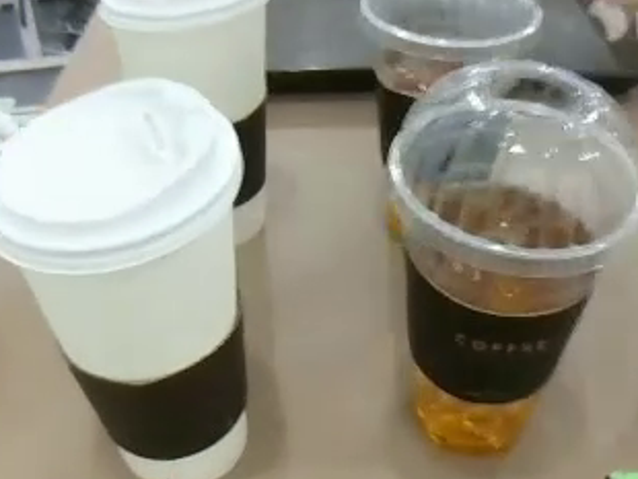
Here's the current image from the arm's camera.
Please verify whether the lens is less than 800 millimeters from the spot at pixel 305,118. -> yes
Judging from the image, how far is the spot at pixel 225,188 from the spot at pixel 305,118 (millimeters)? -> The distance is about 334 millimeters.
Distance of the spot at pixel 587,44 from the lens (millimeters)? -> Somewhere near 648 millimeters.
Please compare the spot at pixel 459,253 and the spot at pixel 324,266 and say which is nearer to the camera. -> the spot at pixel 459,253
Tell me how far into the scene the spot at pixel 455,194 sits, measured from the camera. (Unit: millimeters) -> The depth is 236 millimeters.
